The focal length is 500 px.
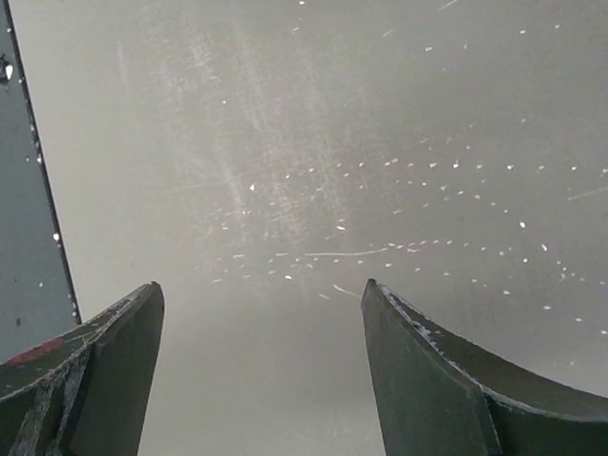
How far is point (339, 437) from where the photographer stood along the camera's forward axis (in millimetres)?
282

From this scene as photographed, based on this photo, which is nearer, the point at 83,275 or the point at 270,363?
the point at 270,363

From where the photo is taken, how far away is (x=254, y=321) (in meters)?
0.293

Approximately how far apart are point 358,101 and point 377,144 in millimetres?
27

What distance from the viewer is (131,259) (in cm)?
30.8

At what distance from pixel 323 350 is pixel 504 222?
120mm

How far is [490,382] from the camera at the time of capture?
81mm

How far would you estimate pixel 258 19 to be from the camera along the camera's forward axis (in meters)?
0.296

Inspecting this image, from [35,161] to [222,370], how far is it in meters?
0.185

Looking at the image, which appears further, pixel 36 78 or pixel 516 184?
pixel 36 78

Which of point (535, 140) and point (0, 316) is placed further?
point (0, 316)

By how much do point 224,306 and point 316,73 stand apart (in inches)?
5.78

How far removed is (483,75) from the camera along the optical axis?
0.272 meters

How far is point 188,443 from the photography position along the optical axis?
29.8 cm

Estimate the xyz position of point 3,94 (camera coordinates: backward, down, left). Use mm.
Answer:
(-326, -91, 205)

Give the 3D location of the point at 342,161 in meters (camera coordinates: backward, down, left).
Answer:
(-0.285, -0.038, -0.021)

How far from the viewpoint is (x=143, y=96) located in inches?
12.16
